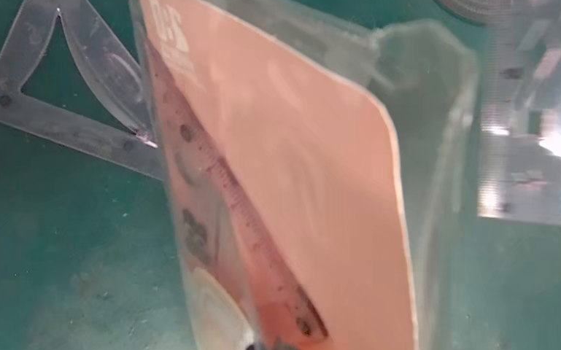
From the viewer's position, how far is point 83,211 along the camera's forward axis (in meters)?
0.196

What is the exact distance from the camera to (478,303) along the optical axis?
253mm

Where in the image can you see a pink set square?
(235,207)

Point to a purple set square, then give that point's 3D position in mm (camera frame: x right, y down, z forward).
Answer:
(64, 79), at (-87, -37, 193)

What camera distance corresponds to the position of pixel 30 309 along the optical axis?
190 millimetres

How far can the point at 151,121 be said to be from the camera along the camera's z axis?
0.203m

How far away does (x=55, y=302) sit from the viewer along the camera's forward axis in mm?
193

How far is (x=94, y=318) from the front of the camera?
0.197m

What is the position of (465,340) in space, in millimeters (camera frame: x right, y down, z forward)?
(89, 72, 251)

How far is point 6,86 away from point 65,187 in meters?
0.043

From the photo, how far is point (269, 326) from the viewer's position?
94 millimetres

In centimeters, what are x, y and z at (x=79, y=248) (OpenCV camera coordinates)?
(-7.8, 2.5, 19.5)

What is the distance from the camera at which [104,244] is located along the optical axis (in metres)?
0.198
